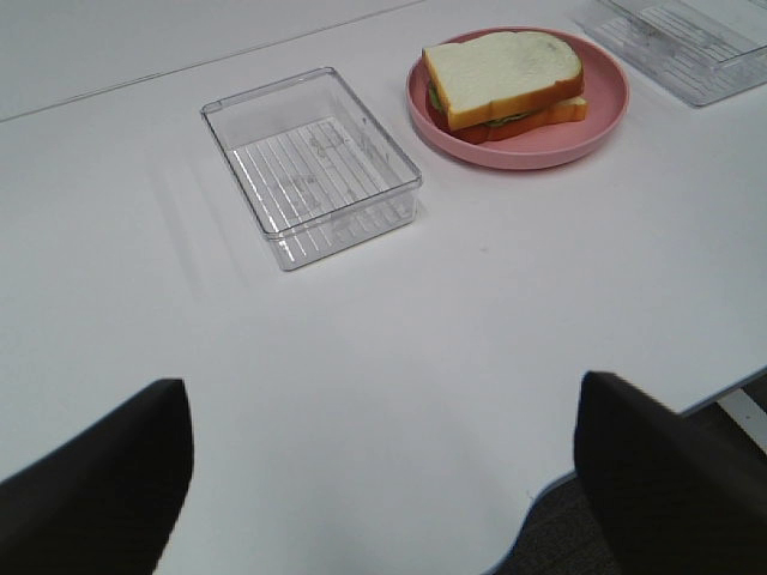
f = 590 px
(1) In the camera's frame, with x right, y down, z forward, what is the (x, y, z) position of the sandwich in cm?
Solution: (10.8, -15.9, 53.4)
